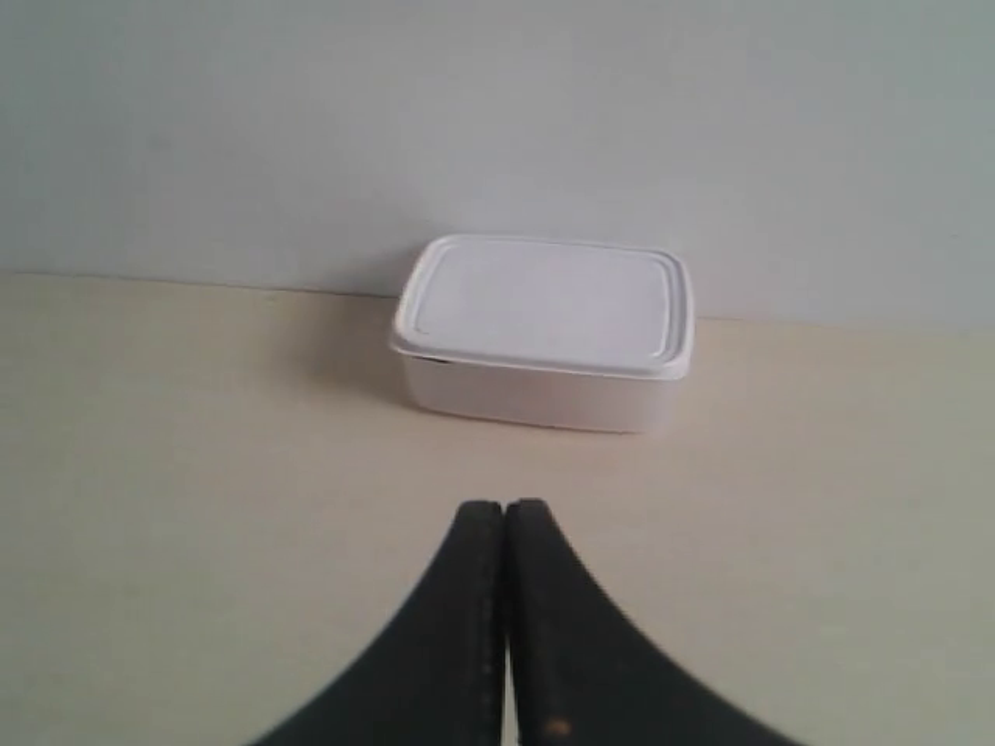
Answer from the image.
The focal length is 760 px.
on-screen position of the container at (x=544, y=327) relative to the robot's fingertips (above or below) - above
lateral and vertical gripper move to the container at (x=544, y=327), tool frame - 0.035 m to the right, then 0.089 m down
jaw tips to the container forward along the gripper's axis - 0.366 m
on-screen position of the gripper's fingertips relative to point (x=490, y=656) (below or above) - above
